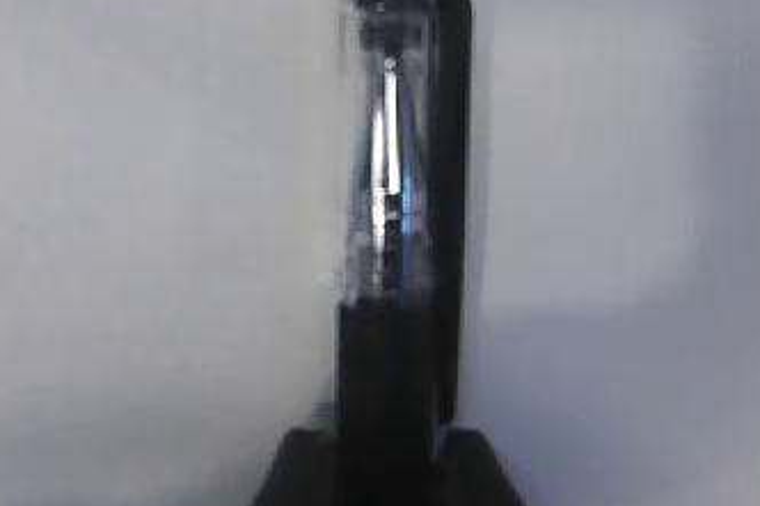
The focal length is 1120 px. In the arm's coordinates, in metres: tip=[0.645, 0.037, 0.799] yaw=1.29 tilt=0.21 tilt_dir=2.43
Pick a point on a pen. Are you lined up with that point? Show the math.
Pen: pixel (397, 298)
Going straight down, the gripper lands at: (378, 465)
Error right in the image ≈ 0.001 m
Error up in the image ≈ 0.021 m
Image right, in the arm's axes = (cos(yaw), sin(yaw)) = (cos(1.29), sin(1.29)) = (0.277, 0.961)
Image up, in the arm's axes = (-sin(yaw), cos(yaw)) = (-0.961, 0.277)
Move = error right · image right + error up · image up = 0.001 · (0.277, 0.961) + 0.021 · (-0.961, 0.277) = (-0.020, 0.007) m
New position = tip + move = (0.645, 0.037) + (-0.020, 0.007) = (0.625, 0.044) m
Distance to move = √((-0.020)² + 0.007²) = 0.021 m
Lined up (within 0.02 m)? 0.021 ≥ 0.02, so no
